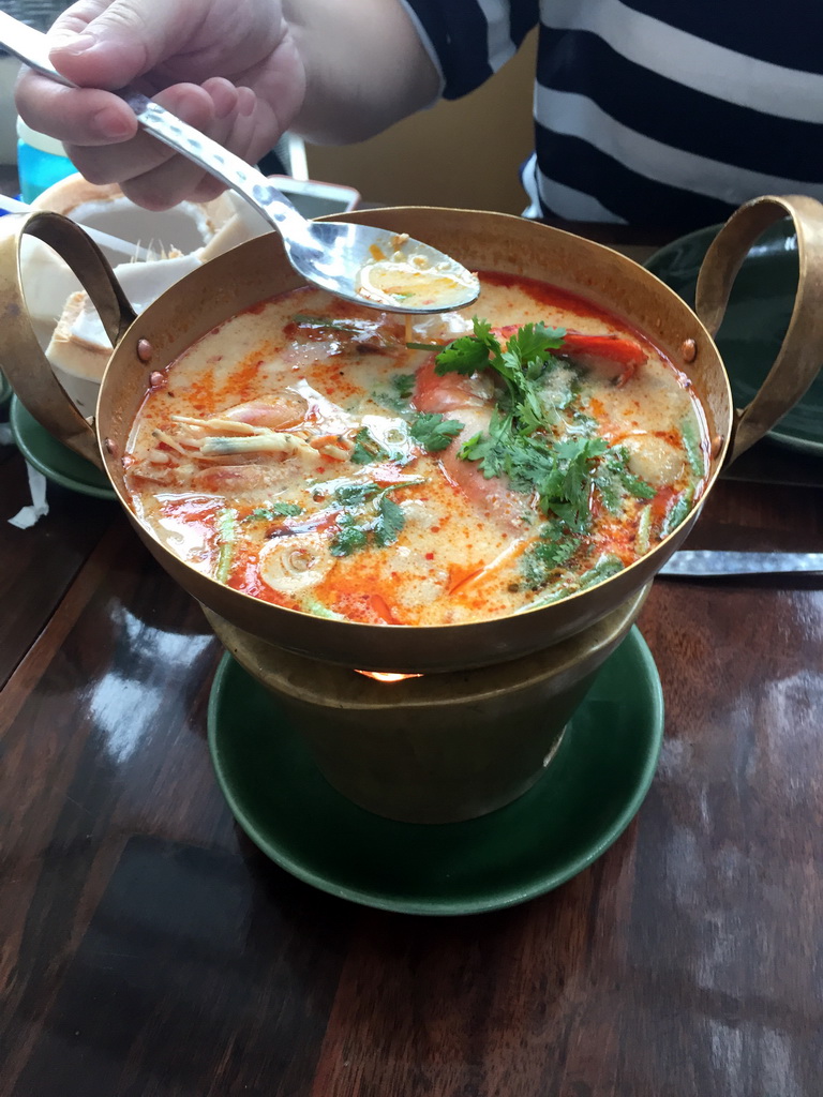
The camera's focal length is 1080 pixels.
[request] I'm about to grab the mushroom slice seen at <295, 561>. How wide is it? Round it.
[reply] 0.02 meters
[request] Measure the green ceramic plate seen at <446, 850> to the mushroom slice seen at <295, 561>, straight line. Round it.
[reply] 0.14 meters
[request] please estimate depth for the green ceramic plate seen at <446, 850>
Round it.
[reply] 0.41 meters
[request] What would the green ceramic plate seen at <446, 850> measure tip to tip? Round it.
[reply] 0.16 meters
